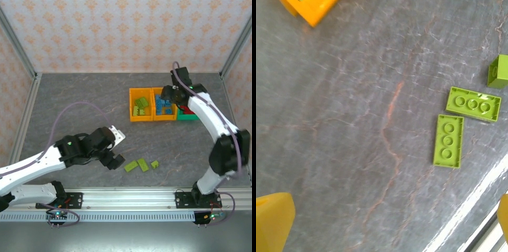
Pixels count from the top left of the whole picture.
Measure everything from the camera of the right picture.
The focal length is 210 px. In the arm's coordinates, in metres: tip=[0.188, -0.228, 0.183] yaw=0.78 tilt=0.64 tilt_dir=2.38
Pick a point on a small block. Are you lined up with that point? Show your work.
Small block: at (502, 70)
Going straight down, the gripper lands at: (400, 178)
Offset right in the image ~ 0.127 m
Offset up in the image ~ 0.125 m
Image right, in the arm's axes = (cos(yaw), sin(yaw)) = (cos(0.78), sin(0.78)) = (0.711, 0.703)
Image up, in the arm's axes = (-sin(yaw), cos(yaw)) = (-0.703, 0.711)
Move = offset right * image right + offset up * image up = 0.127 * (0.711, 0.703) + 0.125 * (-0.703, 0.711) = (0.002, 0.178) m
New position = tip + move = (0.188, -0.228) + (0.002, 0.178) = (0.190, -0.050) m
Distance to move = sqrt(0.002**2 + 0.178**2) = 0.178 m
Lined up (within 0.02 m)? 0.178 >= 0.02, so no
